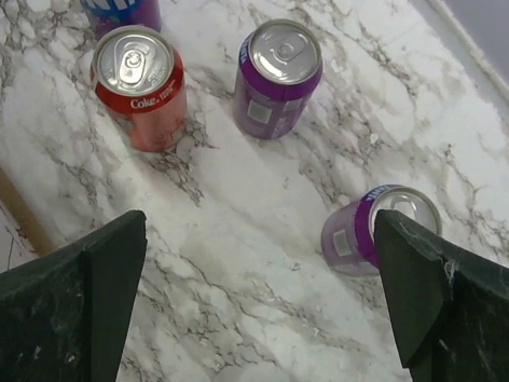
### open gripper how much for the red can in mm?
62

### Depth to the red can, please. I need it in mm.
288

